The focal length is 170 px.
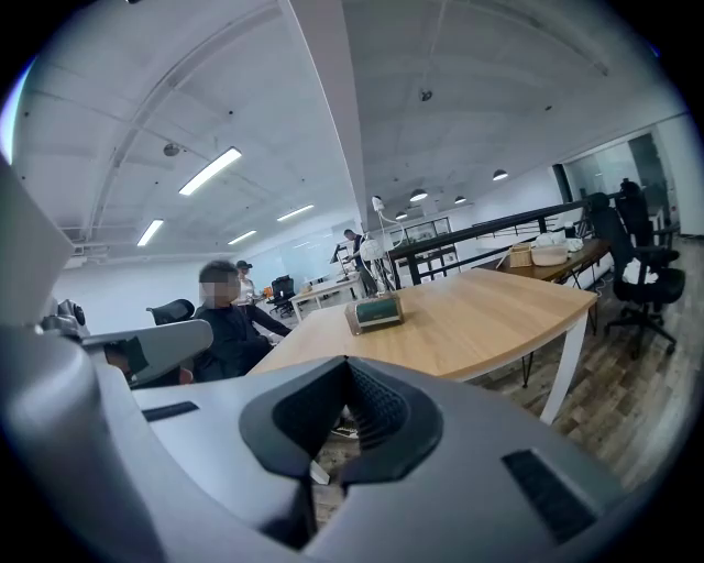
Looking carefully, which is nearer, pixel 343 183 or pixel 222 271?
pixel 222 271

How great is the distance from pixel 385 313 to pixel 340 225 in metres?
5.605

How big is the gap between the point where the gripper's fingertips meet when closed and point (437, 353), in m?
0.390

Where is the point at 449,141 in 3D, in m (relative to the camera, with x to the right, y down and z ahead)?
(2.823, -3.825, 3.488)

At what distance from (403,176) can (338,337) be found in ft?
20.391

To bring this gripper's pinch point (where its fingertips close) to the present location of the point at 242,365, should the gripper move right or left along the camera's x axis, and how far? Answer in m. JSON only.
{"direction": "left", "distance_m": 0.547}

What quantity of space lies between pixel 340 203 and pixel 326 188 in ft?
2.415

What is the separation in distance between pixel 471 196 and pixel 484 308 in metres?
7.644

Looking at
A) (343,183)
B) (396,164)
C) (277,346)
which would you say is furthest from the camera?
(343,183)

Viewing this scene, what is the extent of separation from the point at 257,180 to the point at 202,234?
3.111 metres

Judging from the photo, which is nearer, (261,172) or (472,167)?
(261,172)

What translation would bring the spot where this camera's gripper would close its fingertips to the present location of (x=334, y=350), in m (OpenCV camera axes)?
(-0.043, 0.207, 0.457)

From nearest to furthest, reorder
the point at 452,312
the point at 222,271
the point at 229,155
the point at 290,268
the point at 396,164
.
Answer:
the point at 452,312 → the point at 222,271 → the point at 229,155 → the point at 396,164 → the point at 290,268

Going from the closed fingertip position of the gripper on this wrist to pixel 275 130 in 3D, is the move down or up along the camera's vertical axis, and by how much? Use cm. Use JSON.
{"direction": "up", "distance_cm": 280.9}

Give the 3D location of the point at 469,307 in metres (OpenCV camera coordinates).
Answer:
(0.453, 0.114, 0.545)

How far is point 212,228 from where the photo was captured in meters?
4.968

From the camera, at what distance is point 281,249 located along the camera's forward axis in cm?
606.0

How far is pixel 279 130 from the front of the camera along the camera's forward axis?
2.407 meters

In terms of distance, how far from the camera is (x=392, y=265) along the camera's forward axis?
47.63 inches

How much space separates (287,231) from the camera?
5.990 m

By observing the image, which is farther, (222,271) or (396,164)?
(396,164)

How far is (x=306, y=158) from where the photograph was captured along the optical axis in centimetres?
354.8

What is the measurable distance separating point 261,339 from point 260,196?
507.9cm

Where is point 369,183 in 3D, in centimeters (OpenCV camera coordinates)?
(68.4, -320.3, 521.3)

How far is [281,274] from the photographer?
607.6 cm

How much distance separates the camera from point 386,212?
6485 mm

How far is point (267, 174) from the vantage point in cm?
364.4
